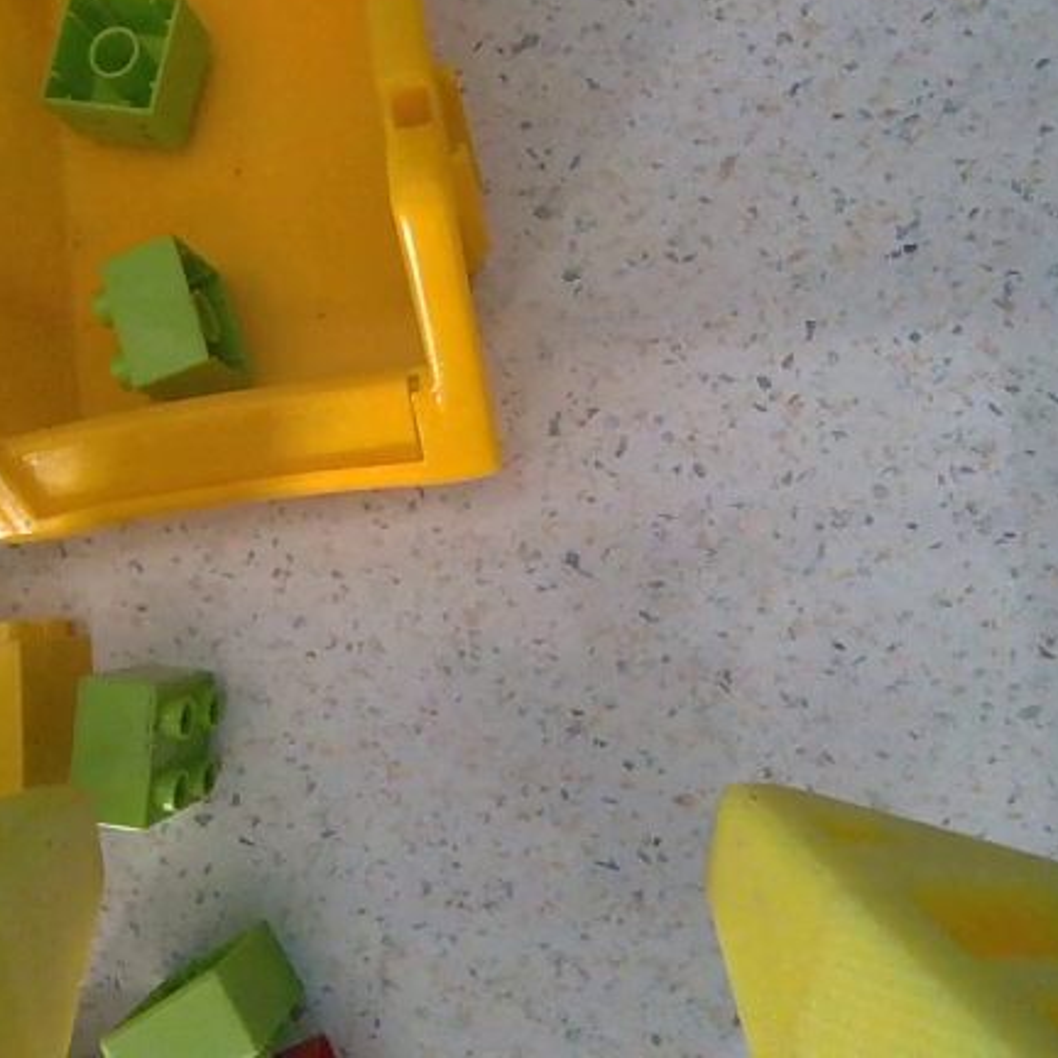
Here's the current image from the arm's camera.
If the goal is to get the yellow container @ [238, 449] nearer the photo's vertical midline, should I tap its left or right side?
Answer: left
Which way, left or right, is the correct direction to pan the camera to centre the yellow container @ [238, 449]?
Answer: left
